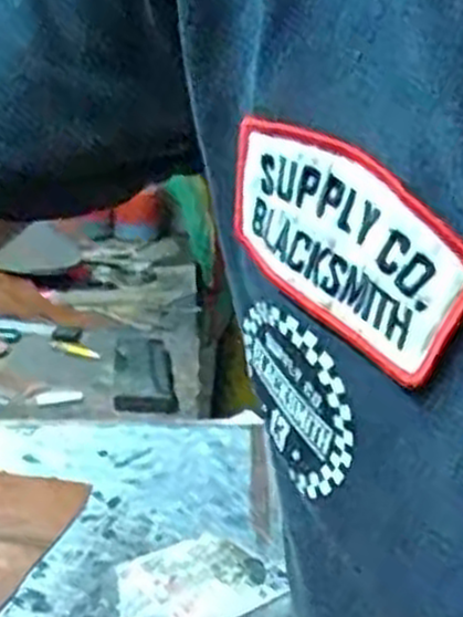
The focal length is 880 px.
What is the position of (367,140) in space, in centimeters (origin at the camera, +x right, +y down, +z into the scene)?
(3.3, -4.1, 21.6)

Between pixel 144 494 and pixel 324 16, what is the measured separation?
452mm

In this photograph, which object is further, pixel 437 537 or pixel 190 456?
pixel 190 456

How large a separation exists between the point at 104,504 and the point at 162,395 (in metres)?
0.195

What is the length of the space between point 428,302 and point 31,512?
0.450 meters

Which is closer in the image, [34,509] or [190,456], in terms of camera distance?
[34,509]

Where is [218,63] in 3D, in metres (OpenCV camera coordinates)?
(-0.004, -0.070, 0.249)

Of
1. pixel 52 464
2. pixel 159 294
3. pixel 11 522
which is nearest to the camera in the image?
pixel 11 522

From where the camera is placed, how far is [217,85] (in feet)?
0.826

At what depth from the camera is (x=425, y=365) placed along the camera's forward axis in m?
0.214

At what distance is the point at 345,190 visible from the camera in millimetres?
224

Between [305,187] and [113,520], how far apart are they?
410mm

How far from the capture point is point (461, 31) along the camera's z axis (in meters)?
0.193

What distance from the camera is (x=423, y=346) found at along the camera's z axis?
0.214 m

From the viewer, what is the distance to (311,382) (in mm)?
244

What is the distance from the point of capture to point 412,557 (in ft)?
0.754

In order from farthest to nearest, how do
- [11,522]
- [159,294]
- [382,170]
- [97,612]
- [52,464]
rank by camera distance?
1. [159,294]
2. [52,464]
3. [11,522]
4. [97,612]
5. [382,170]

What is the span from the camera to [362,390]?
0.761 ft

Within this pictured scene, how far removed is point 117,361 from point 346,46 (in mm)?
677

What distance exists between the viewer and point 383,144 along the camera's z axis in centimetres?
21.3

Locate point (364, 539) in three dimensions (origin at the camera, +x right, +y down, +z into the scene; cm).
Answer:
(3.6, 6.2, 24.6)

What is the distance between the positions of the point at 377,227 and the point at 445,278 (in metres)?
0.022

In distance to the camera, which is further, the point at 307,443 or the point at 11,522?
the point at 11,522
